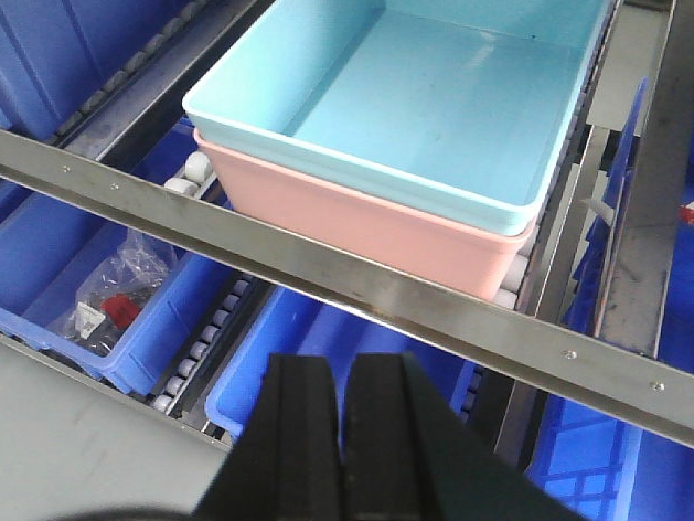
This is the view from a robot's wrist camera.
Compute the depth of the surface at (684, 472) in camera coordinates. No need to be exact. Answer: That's 0.79 m.
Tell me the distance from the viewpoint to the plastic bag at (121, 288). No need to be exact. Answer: I'd estimate 0.95 m.
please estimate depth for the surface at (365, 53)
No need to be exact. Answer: Roughly 0.51 m.
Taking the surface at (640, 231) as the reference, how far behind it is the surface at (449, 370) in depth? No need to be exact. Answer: Just about 0.48 m.
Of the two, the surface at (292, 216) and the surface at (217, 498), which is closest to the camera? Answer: The surface at (217, 498) is closer.
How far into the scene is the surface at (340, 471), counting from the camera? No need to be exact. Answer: 0.08 m, roughly.
